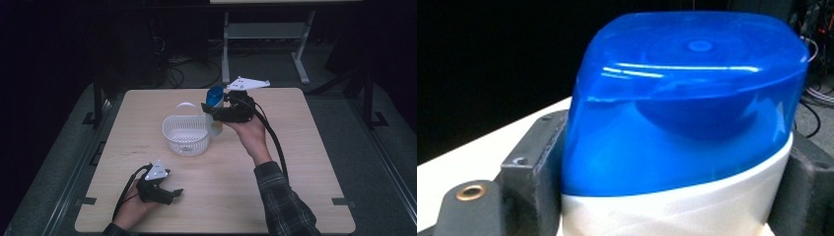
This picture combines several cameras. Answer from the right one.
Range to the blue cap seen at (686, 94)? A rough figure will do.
59 millimeters
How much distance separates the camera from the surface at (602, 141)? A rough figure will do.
67 millimeters
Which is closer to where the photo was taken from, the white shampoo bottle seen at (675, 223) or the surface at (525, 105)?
The white shampoo bottle seen at (675, 223)
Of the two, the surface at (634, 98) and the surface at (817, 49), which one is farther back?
The surface at (817, 49)
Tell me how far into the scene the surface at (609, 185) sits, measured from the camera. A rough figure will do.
70 millimeters
